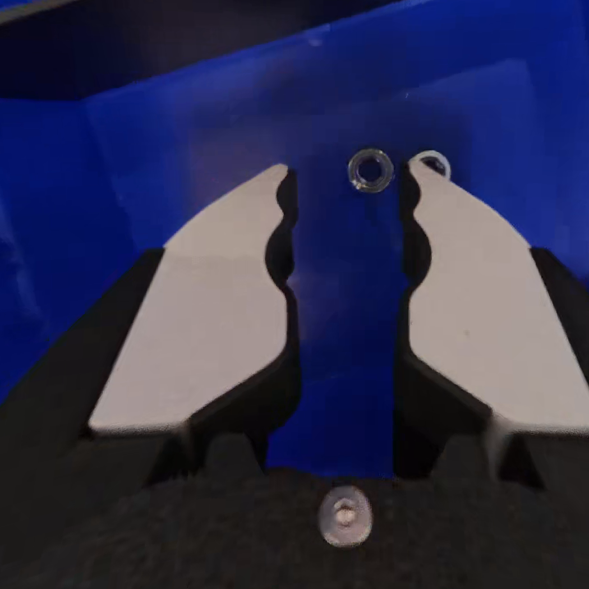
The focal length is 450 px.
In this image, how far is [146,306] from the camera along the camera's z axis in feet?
0.281

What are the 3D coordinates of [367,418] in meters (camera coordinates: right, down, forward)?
(0.028, 0.043, 0.178)

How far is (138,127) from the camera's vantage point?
17.0 centimetres

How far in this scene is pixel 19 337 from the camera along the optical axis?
140 millimetres

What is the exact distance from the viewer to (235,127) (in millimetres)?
165

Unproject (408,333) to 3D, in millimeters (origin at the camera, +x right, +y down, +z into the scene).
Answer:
(19, 6, 76)

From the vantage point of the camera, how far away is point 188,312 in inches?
3.30

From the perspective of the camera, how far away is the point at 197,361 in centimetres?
7.6

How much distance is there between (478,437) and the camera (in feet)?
0.220

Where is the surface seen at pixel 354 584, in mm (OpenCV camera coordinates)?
(6, 27, 50)

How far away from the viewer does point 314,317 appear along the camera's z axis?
7.39 inches

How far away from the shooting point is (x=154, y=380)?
7.5 cm
